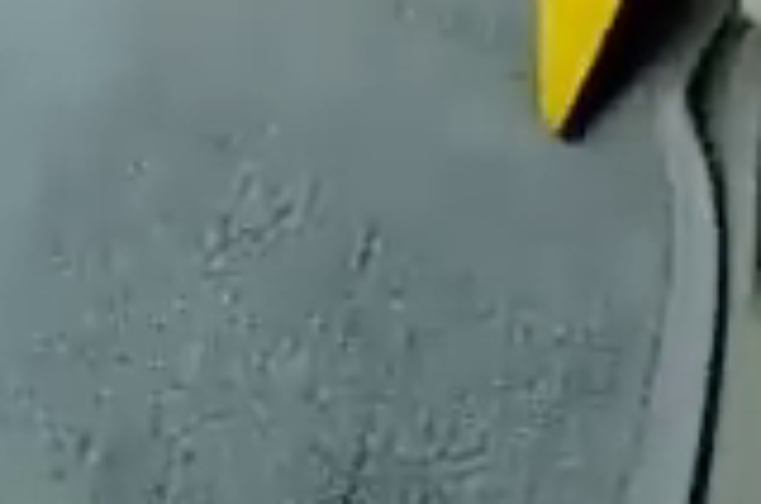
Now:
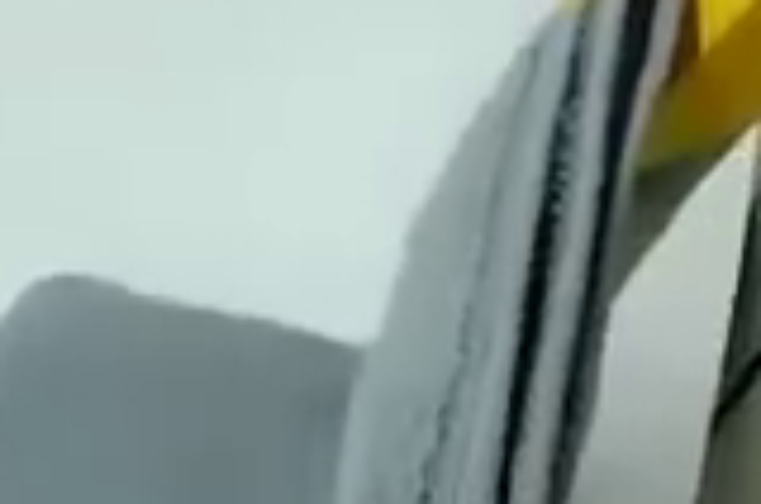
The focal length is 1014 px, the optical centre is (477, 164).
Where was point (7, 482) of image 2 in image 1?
out of view
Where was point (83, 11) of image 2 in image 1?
out of view
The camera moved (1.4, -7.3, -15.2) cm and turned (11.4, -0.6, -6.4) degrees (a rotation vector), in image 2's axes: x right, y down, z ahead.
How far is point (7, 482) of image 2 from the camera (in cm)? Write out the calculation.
Same point in image 1: out of view, so can't triangulate
Depth ≈ 29.8 cm
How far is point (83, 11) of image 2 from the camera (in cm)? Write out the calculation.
Same point in image 1: out of view, so can't triangulate
Depth ≈ 51.8 cm
